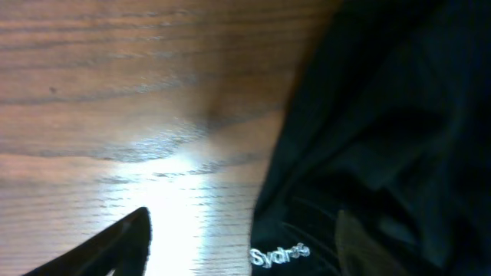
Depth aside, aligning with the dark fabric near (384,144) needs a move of 0.074 m to the right and 0.014 m up.
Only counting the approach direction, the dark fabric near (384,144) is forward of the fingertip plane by 0.045 m.
